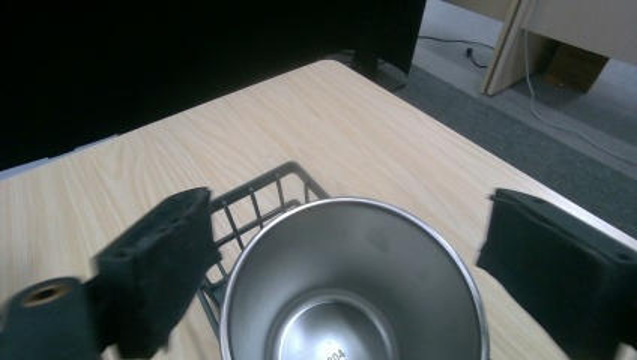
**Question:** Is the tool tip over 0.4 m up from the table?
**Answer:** nope

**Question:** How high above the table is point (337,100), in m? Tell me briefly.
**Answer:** Its height is 0.000 m.

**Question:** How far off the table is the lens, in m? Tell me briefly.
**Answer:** The camera is at 0.258 m.

